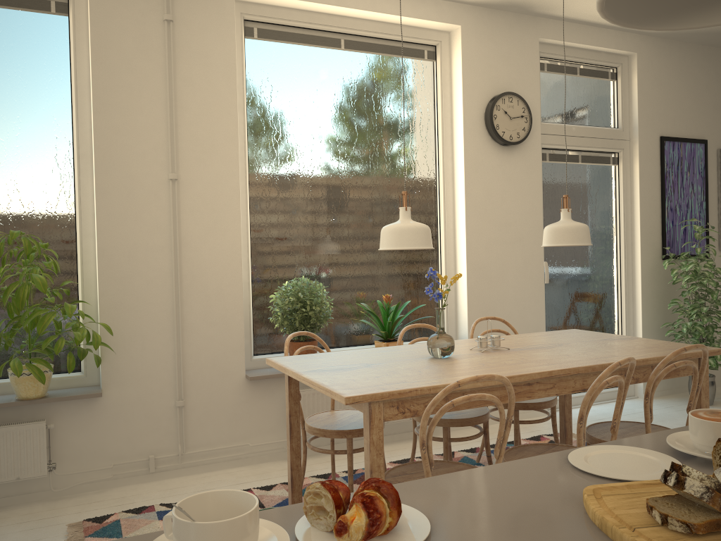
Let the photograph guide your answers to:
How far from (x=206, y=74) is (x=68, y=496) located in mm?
2380

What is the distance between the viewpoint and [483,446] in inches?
138

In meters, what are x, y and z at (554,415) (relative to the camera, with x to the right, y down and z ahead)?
(1.04, 0.80, 3.35)

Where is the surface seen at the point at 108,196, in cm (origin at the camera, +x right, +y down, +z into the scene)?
(-134, -37, 332)

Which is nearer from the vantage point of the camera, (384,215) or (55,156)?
(55,156)

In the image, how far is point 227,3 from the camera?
3.58 metres

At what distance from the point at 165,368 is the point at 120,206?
909 mm

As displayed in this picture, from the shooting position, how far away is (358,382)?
2185mm

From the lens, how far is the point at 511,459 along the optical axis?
2359 mm

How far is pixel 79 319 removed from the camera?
3.41 m

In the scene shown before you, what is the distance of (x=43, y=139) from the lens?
3.34 meters

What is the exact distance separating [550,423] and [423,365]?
89.2 inches

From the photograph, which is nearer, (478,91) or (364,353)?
(364,353)

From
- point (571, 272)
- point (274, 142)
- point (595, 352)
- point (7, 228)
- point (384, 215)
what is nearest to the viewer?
point (595, 352)

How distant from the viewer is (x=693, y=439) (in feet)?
3.29

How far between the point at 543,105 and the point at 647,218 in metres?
1.27

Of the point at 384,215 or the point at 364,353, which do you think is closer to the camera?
the point at 364,353

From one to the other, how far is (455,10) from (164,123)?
2.11 m

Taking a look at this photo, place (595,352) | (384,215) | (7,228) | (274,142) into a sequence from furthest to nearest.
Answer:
(384,215), (274,142), (7,228), (595,352)

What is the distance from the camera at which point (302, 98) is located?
3956 mm

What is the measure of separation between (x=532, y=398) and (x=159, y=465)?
7.09ft

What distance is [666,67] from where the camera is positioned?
16.7 ft

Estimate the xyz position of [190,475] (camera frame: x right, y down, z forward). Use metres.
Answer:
(-0.95, 1.17, 3.48)
